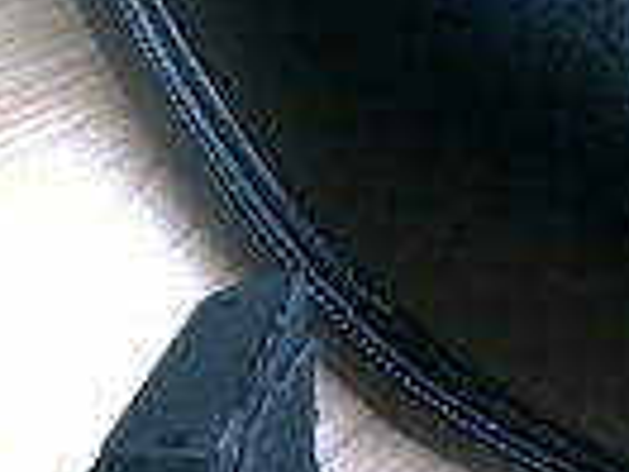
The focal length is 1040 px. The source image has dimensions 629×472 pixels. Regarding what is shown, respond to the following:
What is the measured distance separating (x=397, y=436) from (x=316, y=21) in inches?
2.35

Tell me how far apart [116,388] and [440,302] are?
0.153 ft

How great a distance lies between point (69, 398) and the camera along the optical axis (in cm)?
14.5

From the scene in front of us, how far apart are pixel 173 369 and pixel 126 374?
0.208ft

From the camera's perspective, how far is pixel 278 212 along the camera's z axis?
142 mm

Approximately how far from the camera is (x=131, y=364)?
14.8cm

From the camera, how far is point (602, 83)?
11.5 centimetres

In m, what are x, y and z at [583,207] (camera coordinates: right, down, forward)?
(0.031, -0.003, 0.118)

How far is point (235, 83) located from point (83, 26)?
0.116 ft

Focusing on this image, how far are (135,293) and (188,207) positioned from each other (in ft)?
0.052

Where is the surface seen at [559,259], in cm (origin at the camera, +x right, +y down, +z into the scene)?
(3.0, 0.3, 12.2)

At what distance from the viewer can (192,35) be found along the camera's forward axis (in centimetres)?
14.9

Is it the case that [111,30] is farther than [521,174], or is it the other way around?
[111,30]

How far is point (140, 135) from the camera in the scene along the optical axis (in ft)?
0.535

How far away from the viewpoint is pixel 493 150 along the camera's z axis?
0.124 m

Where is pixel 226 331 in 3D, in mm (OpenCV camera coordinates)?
(-7, 9, 93)

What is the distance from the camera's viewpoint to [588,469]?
0.135 meters

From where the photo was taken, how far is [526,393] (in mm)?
134

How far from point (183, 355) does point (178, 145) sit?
68 millimetres

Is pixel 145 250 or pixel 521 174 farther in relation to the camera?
pixel 145 250
